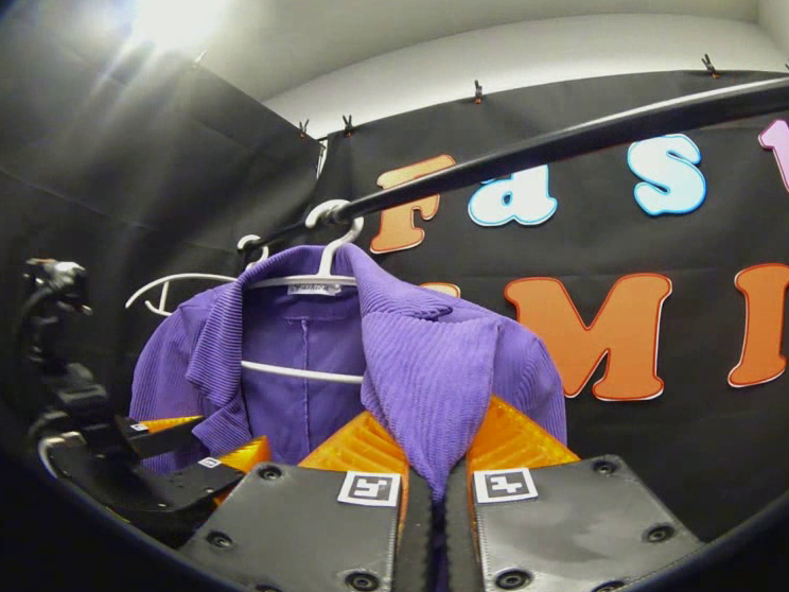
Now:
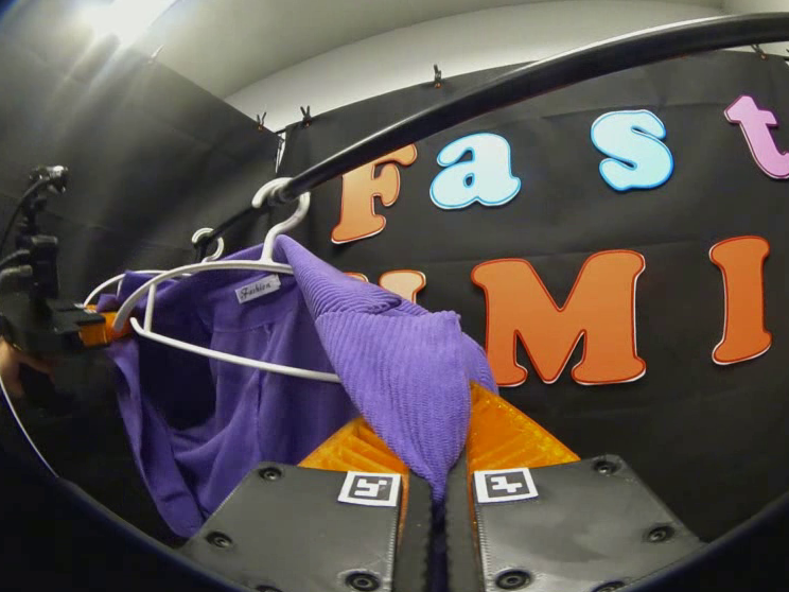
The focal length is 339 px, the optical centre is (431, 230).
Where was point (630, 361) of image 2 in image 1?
[649, 380]
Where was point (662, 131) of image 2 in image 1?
[697, 156]
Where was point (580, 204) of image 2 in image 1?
[614, 226]
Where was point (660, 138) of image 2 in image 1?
[694, 163]
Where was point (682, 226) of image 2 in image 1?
[710, 252]
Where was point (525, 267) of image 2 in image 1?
[556, 286]
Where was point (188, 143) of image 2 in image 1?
[231, 148]
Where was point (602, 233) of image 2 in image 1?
[633, 256]
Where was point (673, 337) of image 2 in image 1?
[692, 359]
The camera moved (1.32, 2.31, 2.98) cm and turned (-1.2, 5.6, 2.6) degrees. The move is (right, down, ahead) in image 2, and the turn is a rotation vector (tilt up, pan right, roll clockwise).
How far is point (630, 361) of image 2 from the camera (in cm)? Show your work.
In image 1: (649, 380)
Lens distortion: too large to triangulate
Depth ≈ 53.6 cm
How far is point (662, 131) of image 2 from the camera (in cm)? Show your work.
In image 1: (697, 156)
Lens distortion: too large to triangulate
Depth ≈ 65.2 cm
